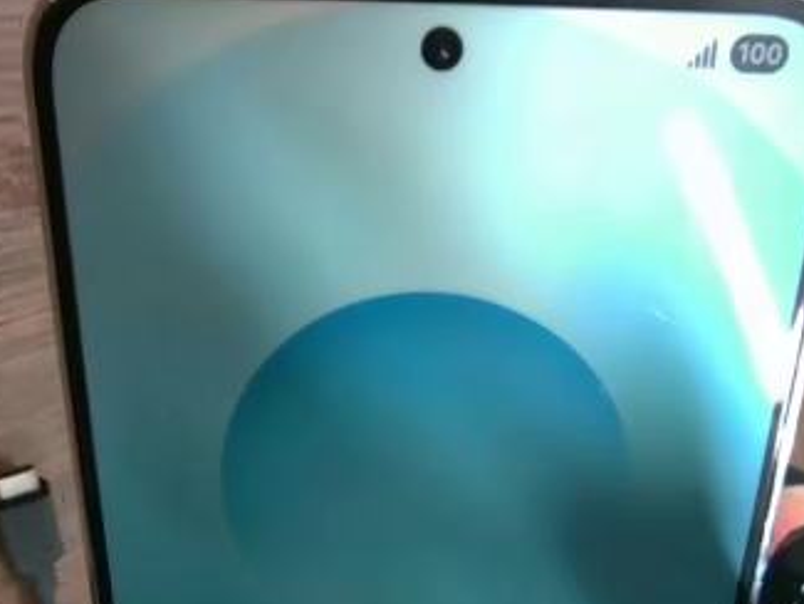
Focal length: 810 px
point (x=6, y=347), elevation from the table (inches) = 0.0
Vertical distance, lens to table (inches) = 5.0
